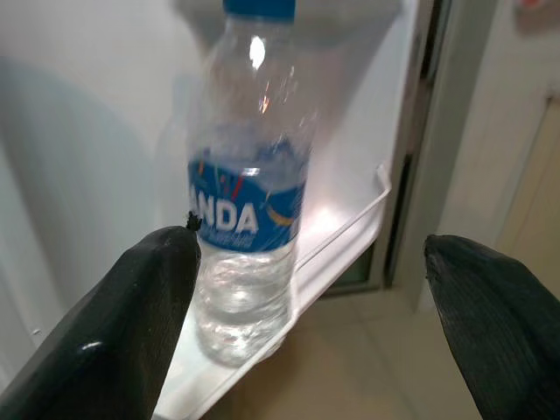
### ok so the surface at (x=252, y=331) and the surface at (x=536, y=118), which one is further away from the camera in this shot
the surface at (x=536, y=118)

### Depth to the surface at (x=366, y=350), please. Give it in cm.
about 98.1 cm

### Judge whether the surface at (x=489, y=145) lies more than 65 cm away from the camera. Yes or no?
yes

